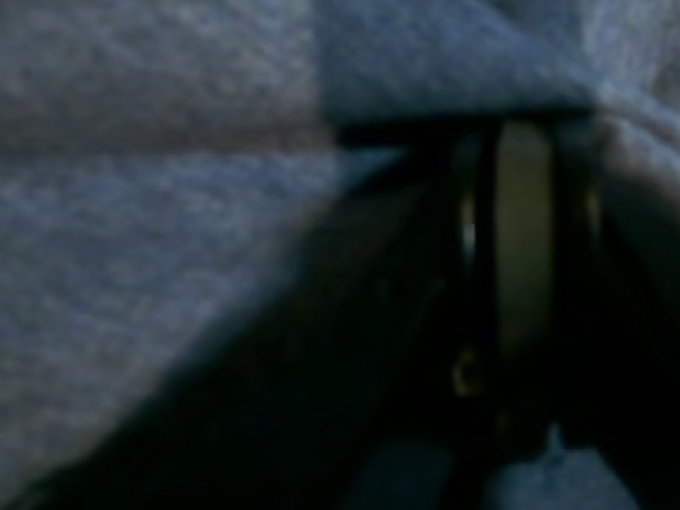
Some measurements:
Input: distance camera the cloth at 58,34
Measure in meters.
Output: about 0.096 m
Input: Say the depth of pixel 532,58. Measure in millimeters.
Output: about 97 mm
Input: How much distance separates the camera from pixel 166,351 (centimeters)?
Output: about 10.2 cm
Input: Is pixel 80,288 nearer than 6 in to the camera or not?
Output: yes
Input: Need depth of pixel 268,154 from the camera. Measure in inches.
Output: about 4.0 in
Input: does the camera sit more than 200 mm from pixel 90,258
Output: no
